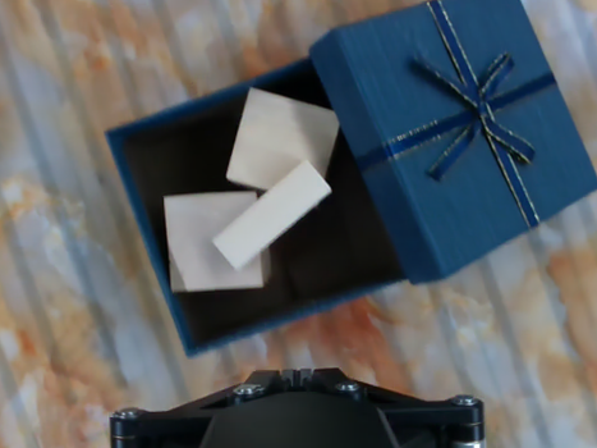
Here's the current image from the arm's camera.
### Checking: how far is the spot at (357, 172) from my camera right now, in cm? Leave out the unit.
42.0

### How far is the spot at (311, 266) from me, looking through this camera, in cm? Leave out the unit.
42.1

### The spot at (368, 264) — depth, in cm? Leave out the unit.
42.0

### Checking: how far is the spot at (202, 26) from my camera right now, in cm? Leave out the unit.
42.1

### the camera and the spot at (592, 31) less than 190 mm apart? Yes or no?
no

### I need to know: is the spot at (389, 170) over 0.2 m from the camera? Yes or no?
yes

